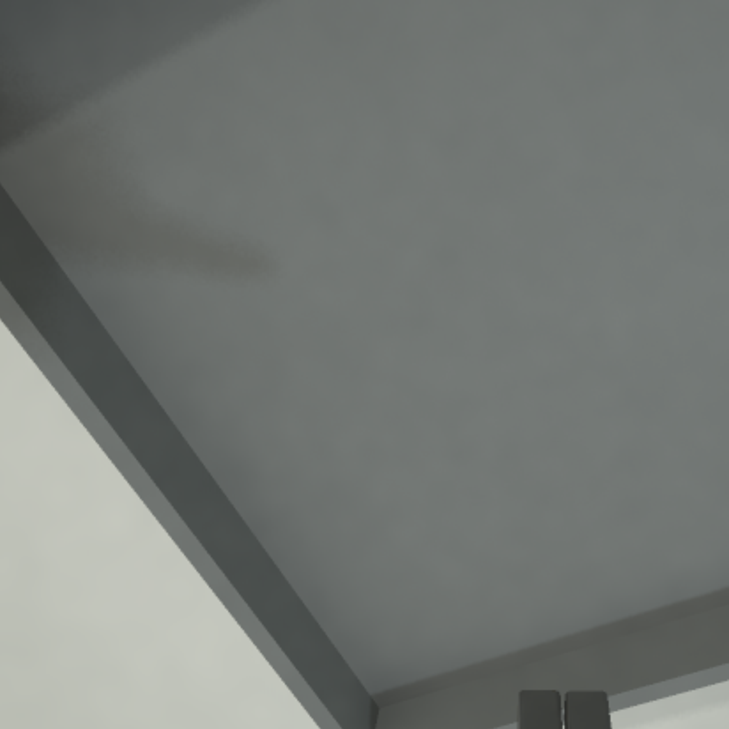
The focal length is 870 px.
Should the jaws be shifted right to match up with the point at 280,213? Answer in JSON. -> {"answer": false}
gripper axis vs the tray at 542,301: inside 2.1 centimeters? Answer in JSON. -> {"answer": true}
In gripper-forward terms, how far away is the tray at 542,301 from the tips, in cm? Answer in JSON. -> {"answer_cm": 13.1}
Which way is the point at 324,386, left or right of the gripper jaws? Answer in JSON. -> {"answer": "left"}
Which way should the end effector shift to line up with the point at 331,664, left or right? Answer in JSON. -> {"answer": "left"}
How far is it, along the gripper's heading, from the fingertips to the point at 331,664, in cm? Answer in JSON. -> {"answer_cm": 12.1}
